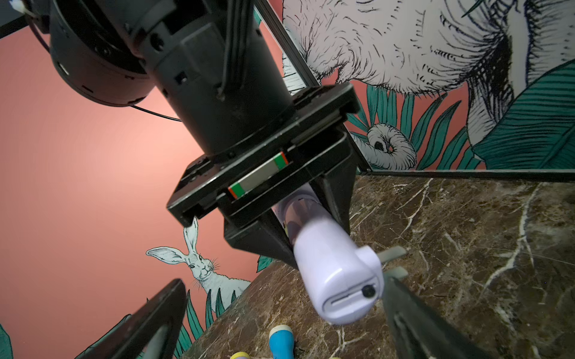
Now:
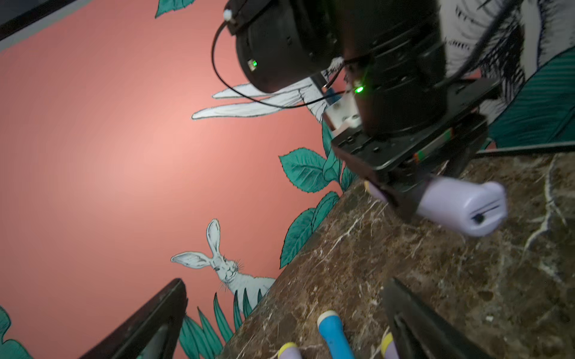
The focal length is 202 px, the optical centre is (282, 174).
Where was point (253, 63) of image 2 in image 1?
moved
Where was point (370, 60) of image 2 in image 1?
moved
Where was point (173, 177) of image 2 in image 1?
[154, 172]
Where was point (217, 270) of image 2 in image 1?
[192, 267]
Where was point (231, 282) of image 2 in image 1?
[205, 281]
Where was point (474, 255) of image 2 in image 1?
[434, 285]
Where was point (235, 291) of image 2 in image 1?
[209, 290]
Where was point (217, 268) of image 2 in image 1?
[192, 266]
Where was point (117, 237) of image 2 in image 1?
[95, 226]
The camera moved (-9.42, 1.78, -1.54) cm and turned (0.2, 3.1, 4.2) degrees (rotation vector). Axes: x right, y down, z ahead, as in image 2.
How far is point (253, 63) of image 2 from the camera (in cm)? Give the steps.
Match in image 1: it moved, so can't triangulate
Depth: about 15.4 cm
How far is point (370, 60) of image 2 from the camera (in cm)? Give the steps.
Match in image 1: it moved, so can't triangulate
Depth: about 12.0 cm
